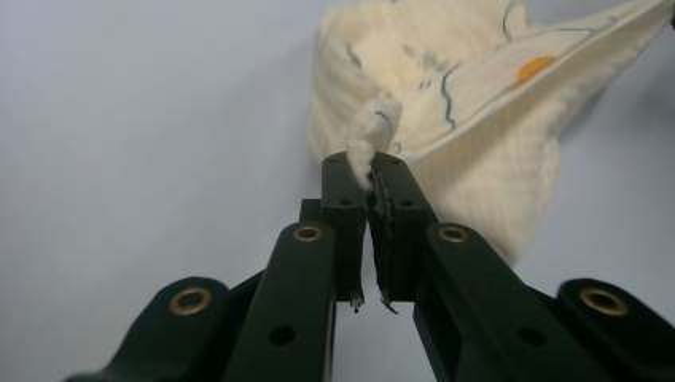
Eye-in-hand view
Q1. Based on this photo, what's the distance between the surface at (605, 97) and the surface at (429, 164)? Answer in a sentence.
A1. In the real scene, the surface at (605, 97) and the surface at (429, 164) are separated by 15.9 centimeters, point to point.

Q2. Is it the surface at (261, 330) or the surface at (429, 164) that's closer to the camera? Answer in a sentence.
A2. Of the surface at (261, 330) and the surface at (429, 164), the lower depth value goes to the surface at (261, 330).

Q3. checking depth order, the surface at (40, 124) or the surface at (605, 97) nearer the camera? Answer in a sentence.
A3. Of the two, the surface at (40, 124) and the surface at (605, 97), the one nearest the camera is the surface at (40, 124).

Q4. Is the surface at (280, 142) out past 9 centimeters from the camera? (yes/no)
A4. yes

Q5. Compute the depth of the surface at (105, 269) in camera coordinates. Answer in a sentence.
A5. By my estimate, the surface at (105, 269) is 14.8 centimeters from the camera.

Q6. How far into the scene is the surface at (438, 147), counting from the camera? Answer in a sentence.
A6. By my estimate, the surface at (438, 147) is 15.6 centimeters from the camera.

